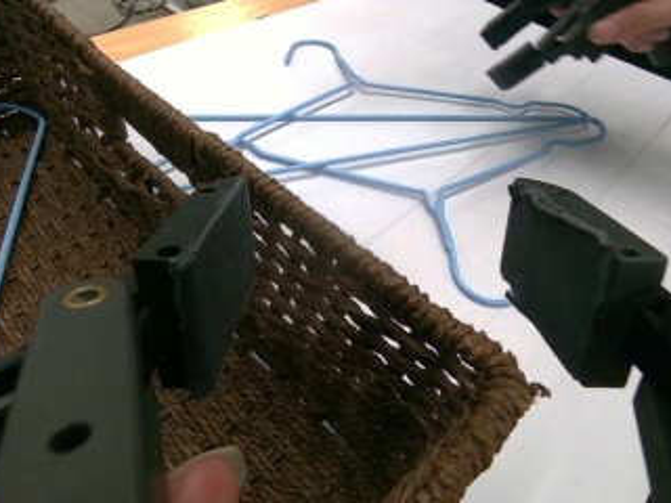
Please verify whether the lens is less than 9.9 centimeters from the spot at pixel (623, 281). yes
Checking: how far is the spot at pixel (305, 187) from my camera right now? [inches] 13.2 inches.
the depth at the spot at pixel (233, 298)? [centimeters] 9.9 centimeters, roughly.
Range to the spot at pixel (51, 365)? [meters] Estimated at 0.061 meters.
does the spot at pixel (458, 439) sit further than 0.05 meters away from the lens yes
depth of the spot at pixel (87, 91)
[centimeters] Around 24.4 centimeters.
